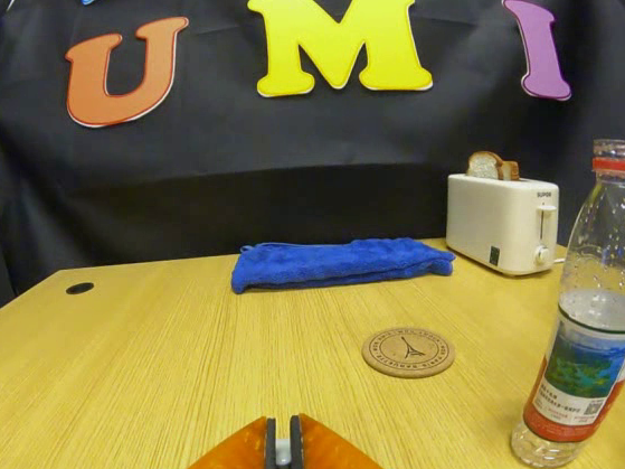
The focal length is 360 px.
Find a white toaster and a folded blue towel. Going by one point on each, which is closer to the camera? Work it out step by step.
White toaster: pixel (502, 221), depth: about 44.1 cm
Folded blue towel: pixel (338, 264), depth: about 49.9 cm
Depths: 44.1 < 49.9
Closer to the camera: white toaster
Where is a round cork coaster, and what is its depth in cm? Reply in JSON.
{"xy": [407, 354], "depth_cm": 30.7}
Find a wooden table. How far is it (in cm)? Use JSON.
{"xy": [109, 371], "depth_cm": 30.7}
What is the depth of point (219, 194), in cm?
64.0
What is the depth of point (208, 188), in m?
0.638
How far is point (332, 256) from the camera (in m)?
0.535
